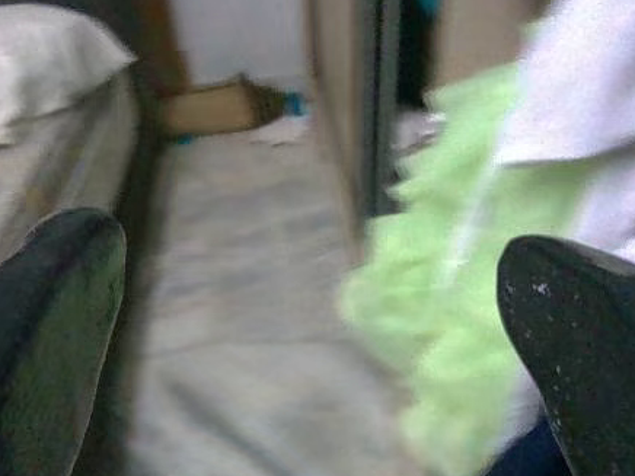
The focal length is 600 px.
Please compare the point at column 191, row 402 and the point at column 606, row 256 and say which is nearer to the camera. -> the point at column 606, row 256
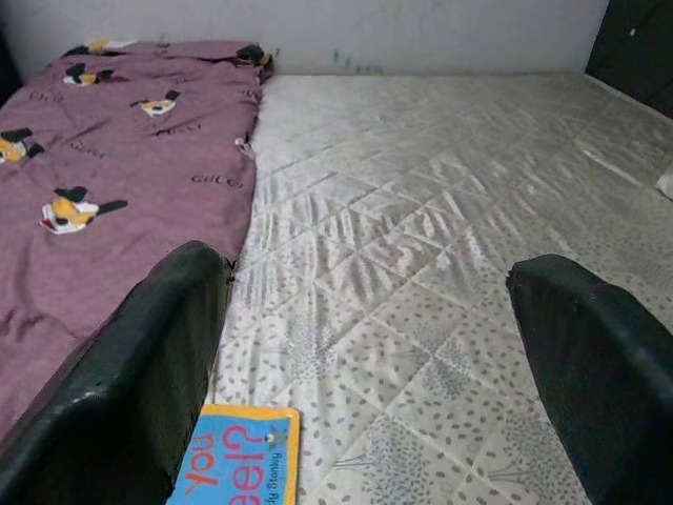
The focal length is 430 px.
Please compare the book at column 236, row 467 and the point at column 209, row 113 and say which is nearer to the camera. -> the book at column 236, row 467
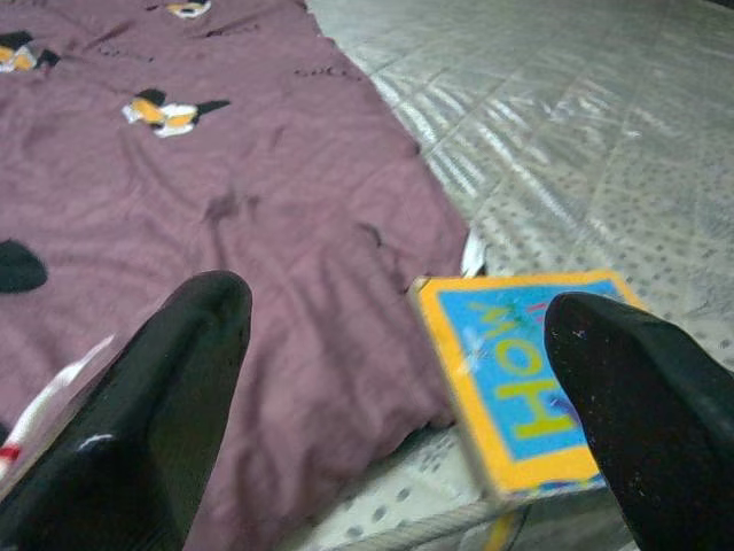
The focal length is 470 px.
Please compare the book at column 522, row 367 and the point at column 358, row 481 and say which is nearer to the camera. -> the point at column 358, row 481
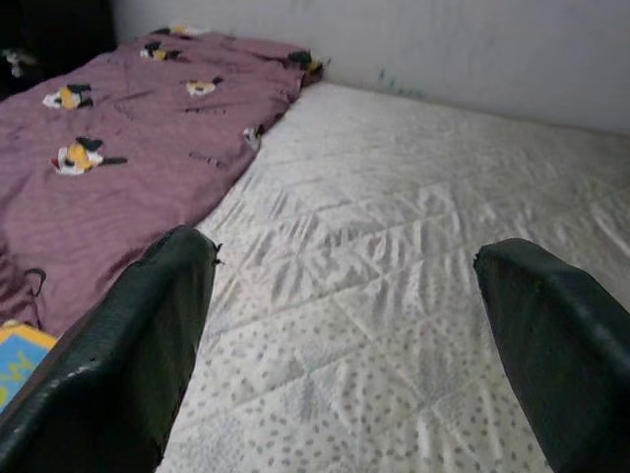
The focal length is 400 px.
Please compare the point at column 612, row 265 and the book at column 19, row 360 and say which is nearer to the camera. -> the book at column 19, row 360
